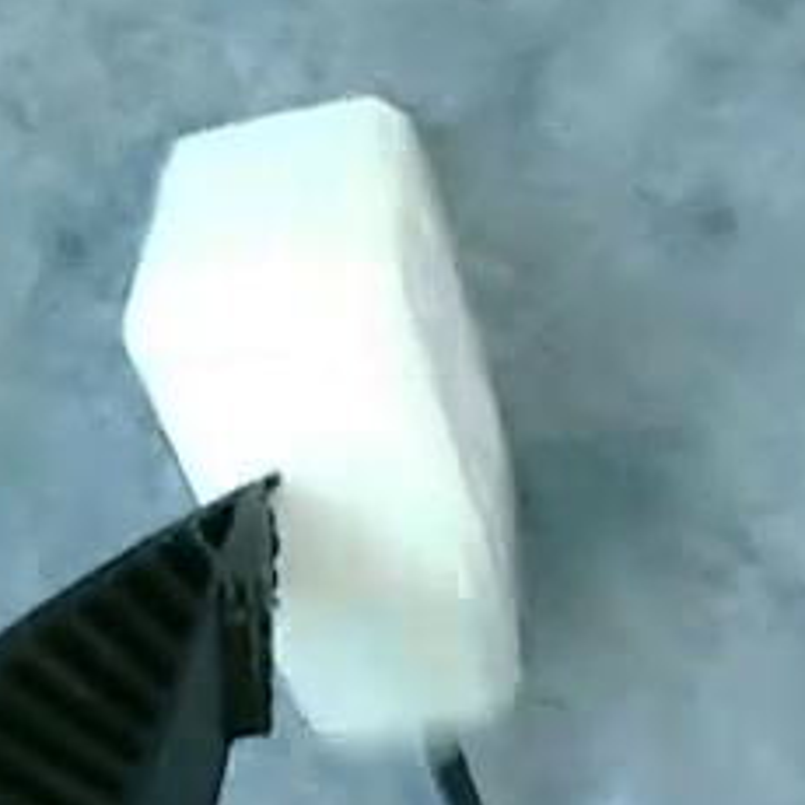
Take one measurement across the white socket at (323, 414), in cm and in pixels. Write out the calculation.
Actual size ≈ 6.3 cm
Endpoints: (239, 123), (417, 739)
Apparent size = √((417 - 239)² + (739 - 123)²) = 641 px
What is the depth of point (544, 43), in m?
0.151
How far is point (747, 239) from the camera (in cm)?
15.5
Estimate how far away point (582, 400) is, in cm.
16.4
